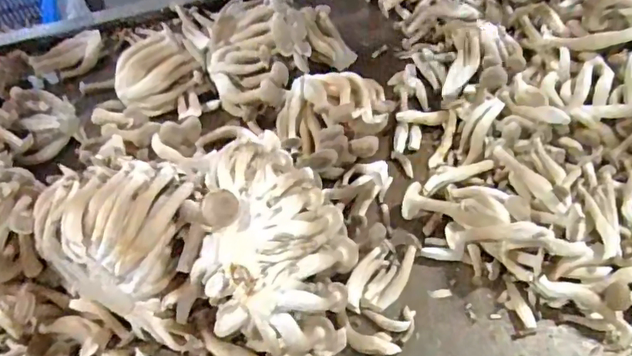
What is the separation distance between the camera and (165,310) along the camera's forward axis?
0.49 m

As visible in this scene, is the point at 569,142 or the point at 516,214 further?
the point at 569,142

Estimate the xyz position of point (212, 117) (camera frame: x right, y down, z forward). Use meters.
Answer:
(-0.145, -0.085, 0.718)

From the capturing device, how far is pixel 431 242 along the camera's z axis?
1.948 feet

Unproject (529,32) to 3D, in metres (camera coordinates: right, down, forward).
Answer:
(0.303, -0.206, 0.715)

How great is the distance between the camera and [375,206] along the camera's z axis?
61.7cm

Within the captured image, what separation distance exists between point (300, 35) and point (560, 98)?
0.35 meters

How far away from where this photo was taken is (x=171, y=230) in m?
0.50

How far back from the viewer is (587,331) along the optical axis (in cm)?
52.4

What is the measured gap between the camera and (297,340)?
471 mm

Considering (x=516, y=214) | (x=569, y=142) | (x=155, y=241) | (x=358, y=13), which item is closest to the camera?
(x=155, y=241)

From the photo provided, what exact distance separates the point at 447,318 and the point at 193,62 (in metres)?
0.46

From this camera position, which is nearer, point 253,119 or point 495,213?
point 495,213

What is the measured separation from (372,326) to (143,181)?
277 mm

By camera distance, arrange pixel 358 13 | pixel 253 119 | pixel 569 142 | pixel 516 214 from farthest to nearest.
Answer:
pixel 358 13 > pixel 253 119 > pixel 569 142 > pixel 516 214

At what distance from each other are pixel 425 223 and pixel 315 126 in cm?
17.5

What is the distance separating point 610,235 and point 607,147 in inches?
4.68

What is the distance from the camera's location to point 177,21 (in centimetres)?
84.1

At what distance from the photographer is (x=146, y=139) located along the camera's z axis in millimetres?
621

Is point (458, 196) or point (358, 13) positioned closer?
point (458, 196)

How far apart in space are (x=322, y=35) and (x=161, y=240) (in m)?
0.40

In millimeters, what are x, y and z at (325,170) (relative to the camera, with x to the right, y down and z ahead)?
(12, -9, 610)

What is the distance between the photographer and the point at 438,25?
2.455 feet
